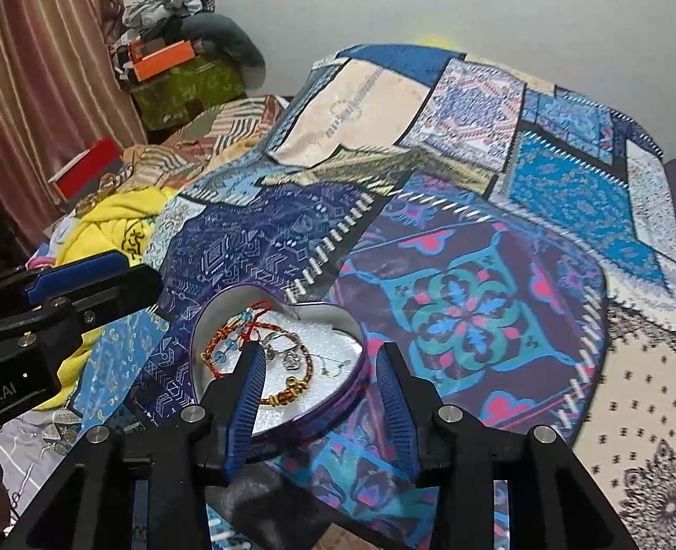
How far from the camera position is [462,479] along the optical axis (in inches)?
2.07

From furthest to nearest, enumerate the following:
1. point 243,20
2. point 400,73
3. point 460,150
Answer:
point 243,20
point 400,73
point 460,150

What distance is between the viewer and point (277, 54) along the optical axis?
1320mm

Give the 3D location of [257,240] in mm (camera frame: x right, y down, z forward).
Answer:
(-63, -27, 249)

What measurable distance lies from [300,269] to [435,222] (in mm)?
108

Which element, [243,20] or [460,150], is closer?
[460,150]

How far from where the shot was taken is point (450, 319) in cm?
19.3

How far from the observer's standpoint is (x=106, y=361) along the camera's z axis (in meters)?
0.291

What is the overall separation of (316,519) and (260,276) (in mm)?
169

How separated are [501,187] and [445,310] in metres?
0.198

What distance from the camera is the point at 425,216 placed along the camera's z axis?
0.801 ft

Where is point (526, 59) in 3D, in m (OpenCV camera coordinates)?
(0.746, -0.820, 0.897)

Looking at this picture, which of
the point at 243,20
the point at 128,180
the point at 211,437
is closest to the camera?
the point at 211,437

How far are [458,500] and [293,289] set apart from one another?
191 millimetres

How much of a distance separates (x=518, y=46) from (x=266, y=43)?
115.3 centimetres

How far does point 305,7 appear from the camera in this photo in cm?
108.3

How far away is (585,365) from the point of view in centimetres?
15.6

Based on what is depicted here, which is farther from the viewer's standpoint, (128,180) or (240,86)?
(240,86)

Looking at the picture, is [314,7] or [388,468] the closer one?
[388,468]

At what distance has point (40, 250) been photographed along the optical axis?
626 mm

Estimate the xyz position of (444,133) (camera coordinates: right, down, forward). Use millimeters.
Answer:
(167, -218, 455)

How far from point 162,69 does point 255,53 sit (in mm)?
474

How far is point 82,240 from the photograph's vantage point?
1.254ft
